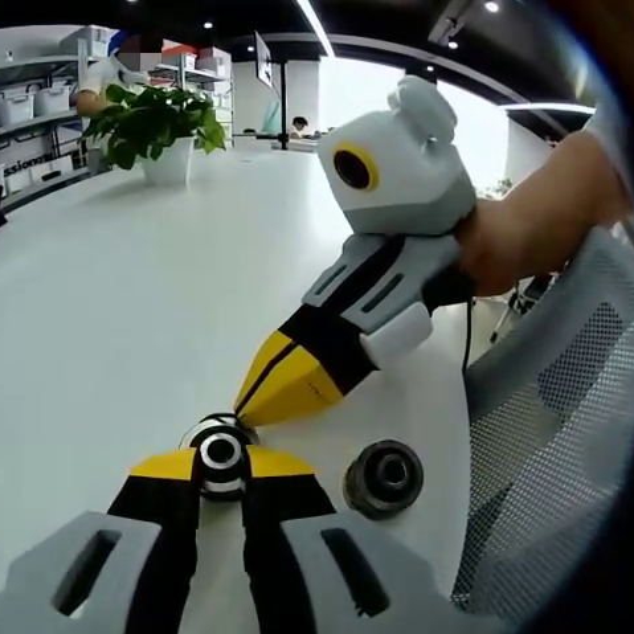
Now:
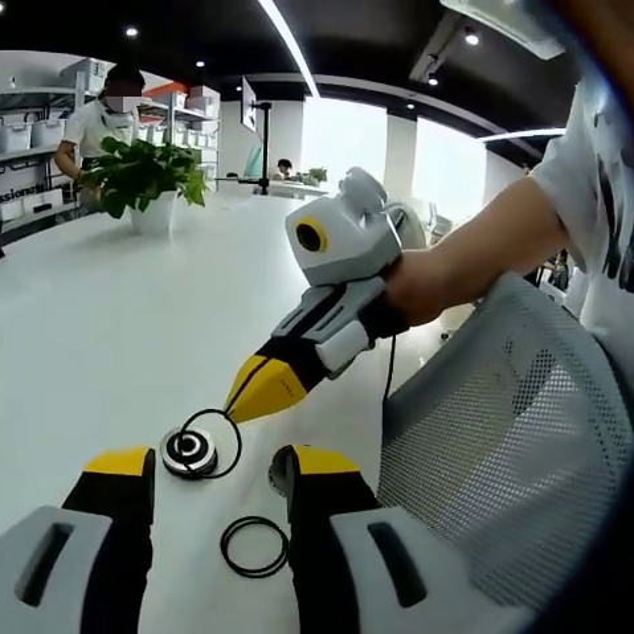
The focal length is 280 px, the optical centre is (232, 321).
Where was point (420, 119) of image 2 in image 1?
[440, 82]
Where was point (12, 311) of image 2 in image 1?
[5, 276]
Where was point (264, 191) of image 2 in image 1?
[283, 146]
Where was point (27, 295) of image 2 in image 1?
[23, 257]
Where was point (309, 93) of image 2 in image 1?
[323, 53]
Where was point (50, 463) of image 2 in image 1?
[33, 474]
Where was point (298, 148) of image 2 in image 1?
[315, 108]
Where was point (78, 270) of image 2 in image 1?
[83, 225]
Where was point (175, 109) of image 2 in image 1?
[185, 69]
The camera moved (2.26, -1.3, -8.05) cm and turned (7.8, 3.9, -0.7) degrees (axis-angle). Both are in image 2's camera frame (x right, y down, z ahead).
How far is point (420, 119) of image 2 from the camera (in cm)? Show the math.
In image 1: (440, 82)
Lens distortion: too large to triangulate
Depth ≈ 330.9 cm
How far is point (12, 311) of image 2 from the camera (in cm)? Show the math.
In image 1: (5, 276)
Lens distortion: too large to triangulate
Depth ≈ 38.3 cm
